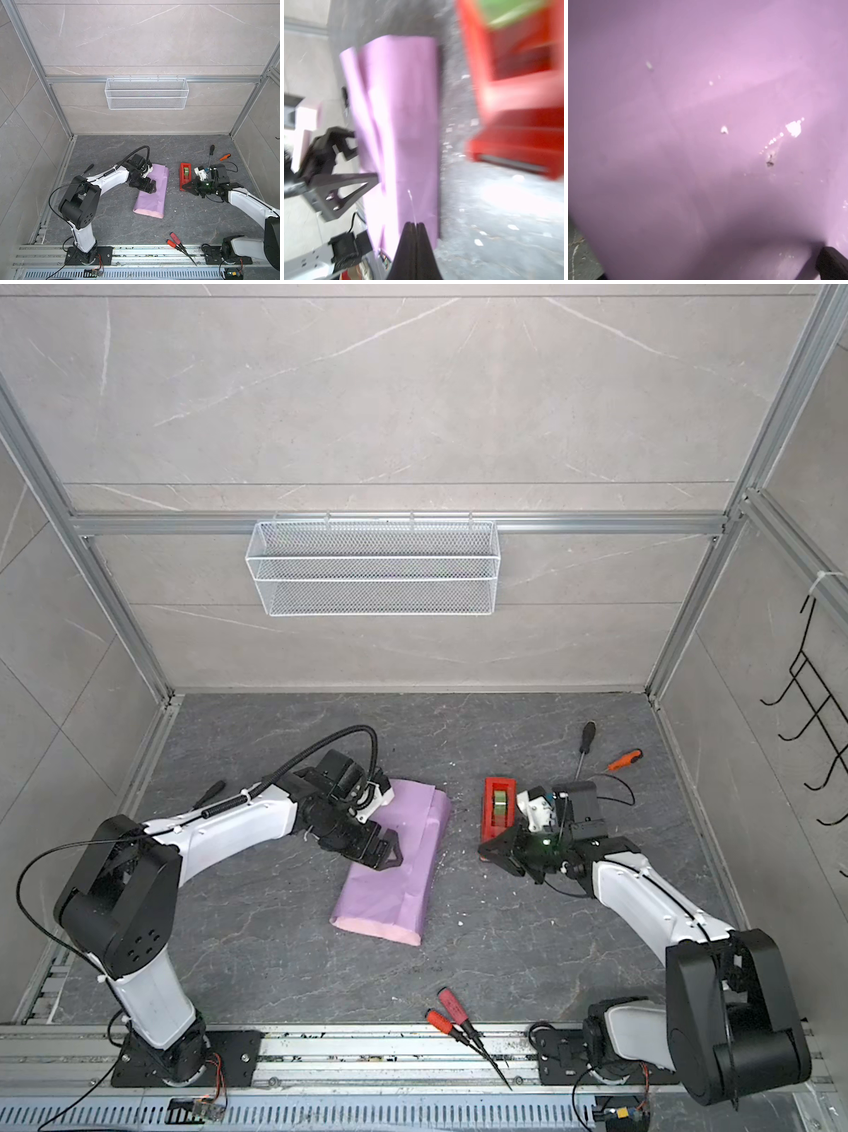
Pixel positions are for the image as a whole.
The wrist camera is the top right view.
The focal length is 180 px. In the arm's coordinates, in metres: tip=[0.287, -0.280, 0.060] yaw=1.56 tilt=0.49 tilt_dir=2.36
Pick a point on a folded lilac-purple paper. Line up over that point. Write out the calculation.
Folded lilac-purple paper: at (696, 143)
Spot straight below the gripper: (730, 263)
Offset right in the picture ≈ -0.021 m
Offset up in the picture ≈ 0.059 m
Picture right, in the arm's axes = (cos(yaw), sin(yaw)) = (cos(1.56), sin(1.56)) = (0.011, 1.000)
Picture up, in the arm's axes = (-sin(yaw), cos(yaw)) = (-1.000, 0.011)
Move = offset right × picture right + offset up × picture up = -0.021 × (0.011, 1.000) + 0.059 × (-1.000, 0.011) = (-0.059, -0.020) m
Goal = tip + move = (0.287, -0.280) + (-0.059, -0.020) = (0.228, -0.300) m
Distance to move = √((-0.059)² + (-0.020)²) = 0.062 m
Lined up already (within 0.02 m)? 0.062 ≥ 0.02, so no
